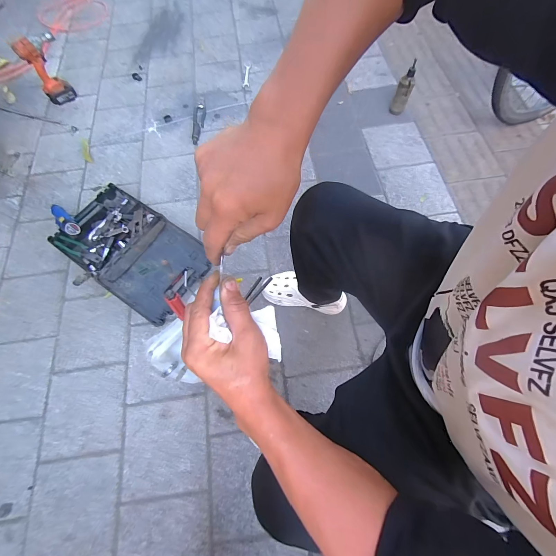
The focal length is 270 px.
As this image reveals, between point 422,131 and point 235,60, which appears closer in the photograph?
point 422,131

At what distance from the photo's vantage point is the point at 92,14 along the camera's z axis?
1579 mm

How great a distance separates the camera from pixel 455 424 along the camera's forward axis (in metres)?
0.287

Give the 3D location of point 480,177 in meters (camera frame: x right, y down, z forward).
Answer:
(0.818, -0.408, 1.096)

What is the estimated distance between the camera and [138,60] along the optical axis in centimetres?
145.6

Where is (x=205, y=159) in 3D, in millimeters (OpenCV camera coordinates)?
(-69, -114, 260)

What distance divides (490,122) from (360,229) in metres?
1.202

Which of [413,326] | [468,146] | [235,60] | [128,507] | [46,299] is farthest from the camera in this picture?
[235,60]

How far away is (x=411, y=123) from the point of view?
121.6 cm

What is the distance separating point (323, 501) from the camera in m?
0.256

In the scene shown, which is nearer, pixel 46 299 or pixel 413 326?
pixel 413 326

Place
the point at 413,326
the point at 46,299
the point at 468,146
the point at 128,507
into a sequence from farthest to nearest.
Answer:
the point at 468,146 > the point at 46,299 > the point at 128,507 > the point at 413,326

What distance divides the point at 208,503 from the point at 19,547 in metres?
0.513

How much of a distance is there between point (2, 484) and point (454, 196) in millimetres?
1753

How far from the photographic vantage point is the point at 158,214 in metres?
1.031

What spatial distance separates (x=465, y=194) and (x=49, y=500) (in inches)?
67.01

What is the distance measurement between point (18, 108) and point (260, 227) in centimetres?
182.4

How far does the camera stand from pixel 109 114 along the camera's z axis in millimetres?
1298

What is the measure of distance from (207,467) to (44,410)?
0.549 metres

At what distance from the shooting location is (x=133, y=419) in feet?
2.702

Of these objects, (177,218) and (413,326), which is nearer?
(413,326)

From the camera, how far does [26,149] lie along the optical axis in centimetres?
123.2

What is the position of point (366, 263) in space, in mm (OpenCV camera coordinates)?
(152, -25, 465)
